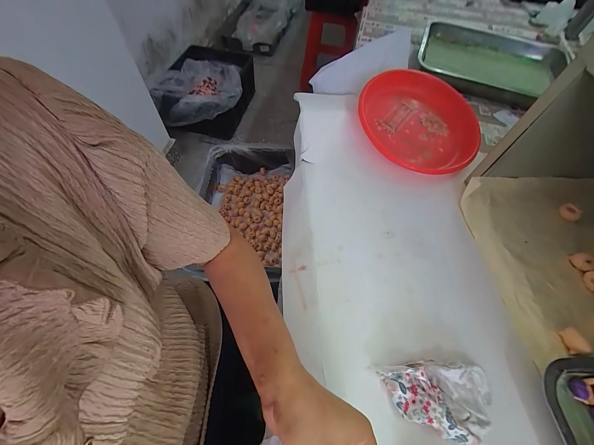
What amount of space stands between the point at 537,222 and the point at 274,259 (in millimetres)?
660

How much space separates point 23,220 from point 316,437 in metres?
0.237

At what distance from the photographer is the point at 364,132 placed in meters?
0.458

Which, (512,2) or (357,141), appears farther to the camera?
(512,2)

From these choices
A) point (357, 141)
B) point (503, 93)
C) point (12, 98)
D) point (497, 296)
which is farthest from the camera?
point (503, 93)

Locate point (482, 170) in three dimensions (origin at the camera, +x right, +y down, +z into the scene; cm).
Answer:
(30.2, -8.5, 41.8)

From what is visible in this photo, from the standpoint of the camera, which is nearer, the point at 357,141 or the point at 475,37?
the point at 357,141

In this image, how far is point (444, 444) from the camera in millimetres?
274

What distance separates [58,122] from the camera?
0.146 m

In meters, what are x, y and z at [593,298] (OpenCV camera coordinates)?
(0.407, 0.104, 0.351)

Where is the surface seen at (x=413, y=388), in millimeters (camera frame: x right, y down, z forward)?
(130, 186, 286)

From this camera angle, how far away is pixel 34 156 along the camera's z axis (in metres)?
0.136

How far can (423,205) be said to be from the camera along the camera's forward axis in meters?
0.426

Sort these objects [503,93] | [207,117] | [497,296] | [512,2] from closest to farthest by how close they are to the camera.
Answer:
[497,296]
[503,93]
[512,2]
[207,117]

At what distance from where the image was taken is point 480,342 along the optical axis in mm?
329

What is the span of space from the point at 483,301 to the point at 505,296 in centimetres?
3.2

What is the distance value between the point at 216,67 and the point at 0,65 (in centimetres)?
198.4

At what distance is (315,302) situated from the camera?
34.7cm

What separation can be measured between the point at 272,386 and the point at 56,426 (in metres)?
0.141

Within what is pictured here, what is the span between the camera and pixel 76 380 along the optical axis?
6.53 inches

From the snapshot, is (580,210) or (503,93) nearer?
(580,210)

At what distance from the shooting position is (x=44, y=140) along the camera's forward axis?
14.0 cm

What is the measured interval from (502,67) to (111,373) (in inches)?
38.98
